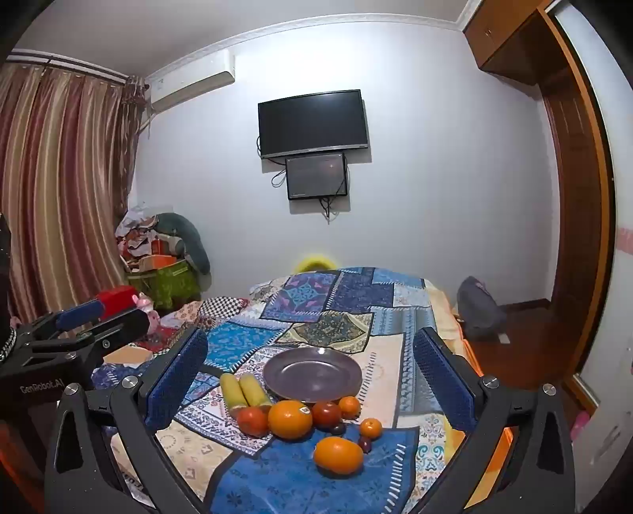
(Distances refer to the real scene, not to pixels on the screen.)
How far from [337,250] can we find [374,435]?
1442mm

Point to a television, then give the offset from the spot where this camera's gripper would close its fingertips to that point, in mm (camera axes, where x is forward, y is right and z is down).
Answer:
(312, 122), offset (1308, 18, -965)

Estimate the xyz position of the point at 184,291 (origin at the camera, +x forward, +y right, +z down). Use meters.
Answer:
(1.685, -0.946, 0.220)

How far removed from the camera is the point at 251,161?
163.9cm

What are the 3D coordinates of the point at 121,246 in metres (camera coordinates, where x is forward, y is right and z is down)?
(1.546, -1.518, -0.127)

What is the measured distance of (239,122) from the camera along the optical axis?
5.188ft

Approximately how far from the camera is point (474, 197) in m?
1.416

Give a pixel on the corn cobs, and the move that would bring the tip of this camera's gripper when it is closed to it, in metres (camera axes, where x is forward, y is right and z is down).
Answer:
[241,389], offset (0.268, -0.127, 0.197)

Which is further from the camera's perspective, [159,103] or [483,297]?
[159,103]

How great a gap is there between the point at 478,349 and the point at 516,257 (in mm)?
846

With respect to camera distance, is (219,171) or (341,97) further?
(219,171)

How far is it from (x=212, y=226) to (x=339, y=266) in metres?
1.019

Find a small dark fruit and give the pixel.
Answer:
(364, 443)

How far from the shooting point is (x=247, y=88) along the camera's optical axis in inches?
59.12

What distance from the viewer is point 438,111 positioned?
4.313 ft

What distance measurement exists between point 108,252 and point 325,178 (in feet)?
5.517

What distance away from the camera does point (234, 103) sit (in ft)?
5.088

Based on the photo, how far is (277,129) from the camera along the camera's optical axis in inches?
58.43

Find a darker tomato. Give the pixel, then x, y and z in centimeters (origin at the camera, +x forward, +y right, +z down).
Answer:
(326, 413), at (32.1, 2.5, 23.0)

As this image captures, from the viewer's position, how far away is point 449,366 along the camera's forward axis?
8.0cm
